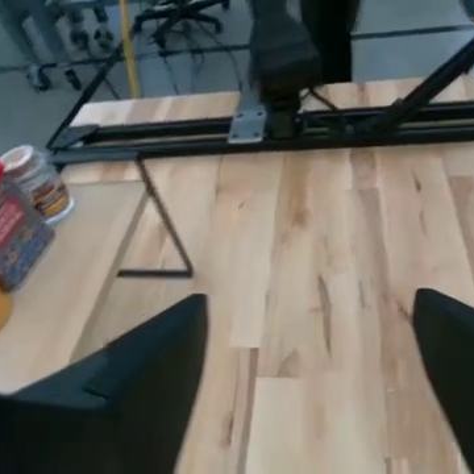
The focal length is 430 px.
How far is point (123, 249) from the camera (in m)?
0.353
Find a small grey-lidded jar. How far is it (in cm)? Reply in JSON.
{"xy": [37, 183], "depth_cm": 34.9}
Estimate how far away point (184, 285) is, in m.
0.501
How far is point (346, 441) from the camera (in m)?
0.364
